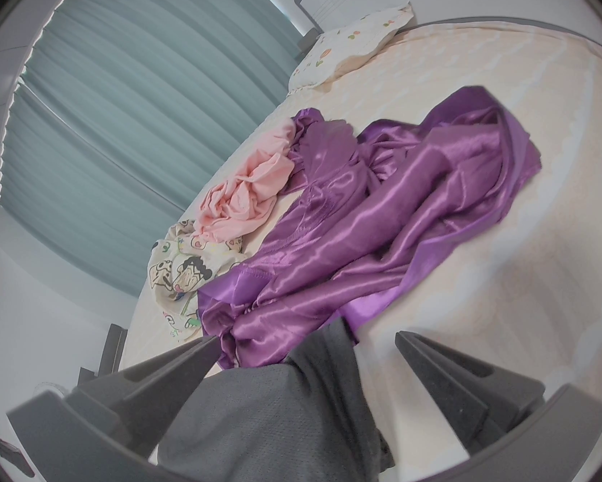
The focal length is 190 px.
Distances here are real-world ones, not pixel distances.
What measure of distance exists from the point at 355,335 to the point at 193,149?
65.04 inches

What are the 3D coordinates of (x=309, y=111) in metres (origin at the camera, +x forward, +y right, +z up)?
(0.290, 0.014, 0.226)

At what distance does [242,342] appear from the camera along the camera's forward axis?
0.154 meters

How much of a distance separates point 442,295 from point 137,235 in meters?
2.245

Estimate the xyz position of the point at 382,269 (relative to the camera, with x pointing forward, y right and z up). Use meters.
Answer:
(0.101, 0.046, -0.016)

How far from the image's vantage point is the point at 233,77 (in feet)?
3.393

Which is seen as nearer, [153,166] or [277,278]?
[277,278]

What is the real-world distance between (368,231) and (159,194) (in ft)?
6.075

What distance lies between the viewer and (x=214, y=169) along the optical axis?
141.9 centimetres

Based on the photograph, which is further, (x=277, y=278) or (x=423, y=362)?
(x=277, y=278)

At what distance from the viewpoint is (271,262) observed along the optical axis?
6.32 inches

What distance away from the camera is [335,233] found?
0.116 meters

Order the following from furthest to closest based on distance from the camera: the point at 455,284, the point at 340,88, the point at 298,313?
the point at 340,88, the point at 298,313, the point at 455,284

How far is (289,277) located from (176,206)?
1797 millimetres

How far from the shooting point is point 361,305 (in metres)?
0.105

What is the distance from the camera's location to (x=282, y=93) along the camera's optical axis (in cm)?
119.5

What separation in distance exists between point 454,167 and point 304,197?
11.0 centimetres

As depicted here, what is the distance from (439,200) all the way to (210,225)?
0.255m

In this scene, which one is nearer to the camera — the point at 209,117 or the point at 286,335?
the point at 286,335

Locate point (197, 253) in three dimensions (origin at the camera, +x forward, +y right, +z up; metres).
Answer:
(0.229, -0.136, -0.016)

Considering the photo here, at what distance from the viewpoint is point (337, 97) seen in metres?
0.372

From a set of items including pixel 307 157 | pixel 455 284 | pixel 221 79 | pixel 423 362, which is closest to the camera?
pixel 423 362

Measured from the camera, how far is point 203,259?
0.714 feet
